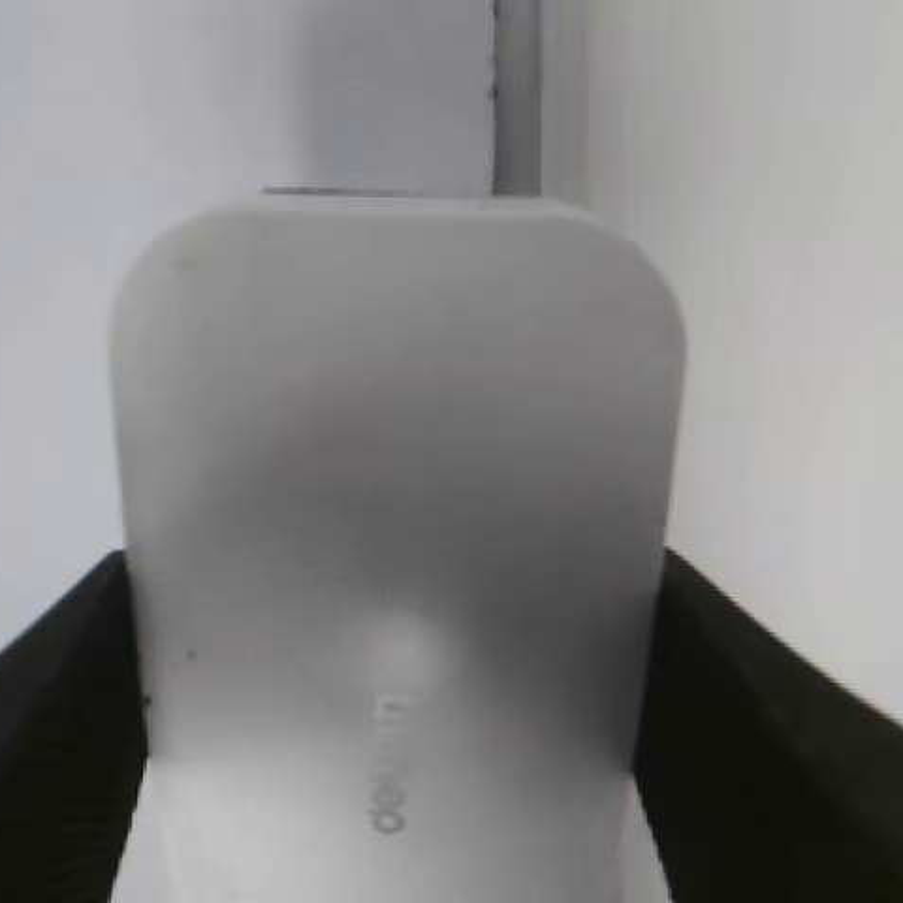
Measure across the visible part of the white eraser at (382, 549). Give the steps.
Real size ≈ 6.3 cm
Edges: (126, 549), (661, 549)
Size in the image = 661 - 126 = 535 px
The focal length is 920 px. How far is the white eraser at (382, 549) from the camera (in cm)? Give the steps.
Depth = focal length · real size / size in the image = 920 · 6.3 / 535 = 10.8 cm
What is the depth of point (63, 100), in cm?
27.9
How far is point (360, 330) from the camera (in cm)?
9.8
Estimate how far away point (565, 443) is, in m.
0.10
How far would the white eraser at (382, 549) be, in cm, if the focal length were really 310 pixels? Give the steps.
Depth = focal length · real size / size in the image = 310 · 6.3 / 535 = 3.7 cm
